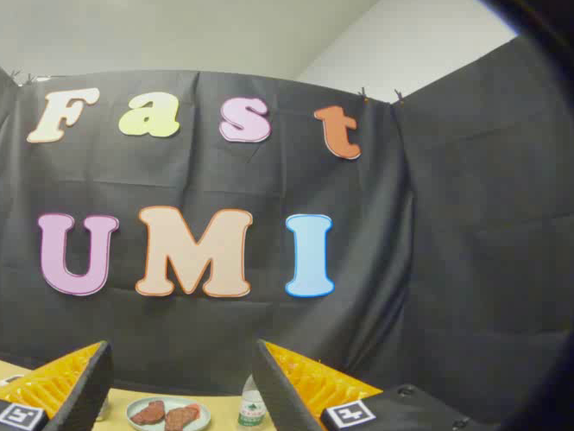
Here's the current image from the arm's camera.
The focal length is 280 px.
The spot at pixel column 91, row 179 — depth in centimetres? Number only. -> 81.7
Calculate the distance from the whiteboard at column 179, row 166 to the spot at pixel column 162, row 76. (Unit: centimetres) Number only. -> Not in this picture.
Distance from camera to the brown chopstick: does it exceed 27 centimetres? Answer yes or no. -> Brown chopstick not visible.
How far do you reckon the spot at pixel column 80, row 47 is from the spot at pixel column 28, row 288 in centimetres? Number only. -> 257.7
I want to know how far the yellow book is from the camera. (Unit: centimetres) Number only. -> Not found.
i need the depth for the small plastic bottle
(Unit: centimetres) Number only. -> 46.2
